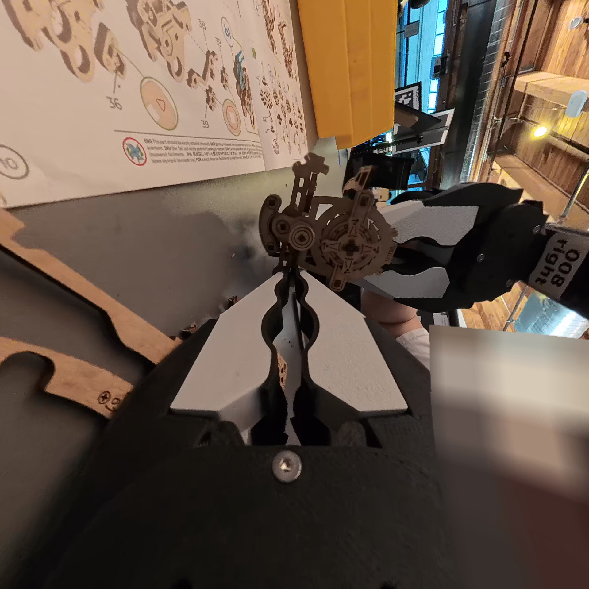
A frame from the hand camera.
**Point (311, 557) is how far from the camera?
Options: 0.039 m | 0.059 m**
0.039 m

**In this picture, how far from the camera is point (552, 271)?
Options: 0.083 m | 0.166 m | 0.118 m**
0.166 m

**Find the depth of point (535, 101).
Options: 2.568 m | 5.778 m | 3.852 m | 1.713 m**
3.852 m

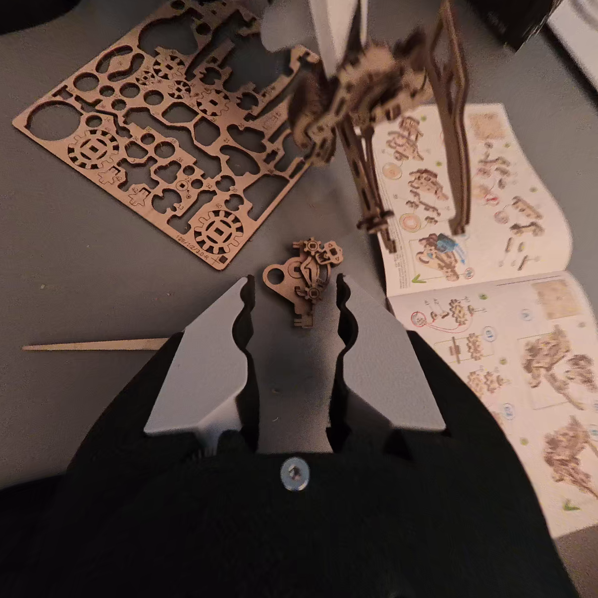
**Point (452, 292) is how far from the camera?
Options: 0.275 m | 0.170 m**
0.170 m

**In this picture, how far from the camera is point (520, 329)?
Options: 0.307 m | 0.167 m**
0.167 m

**Find the depth of point (309, 136).
Options: 0.080 m | 0.119 m**
0.119 m

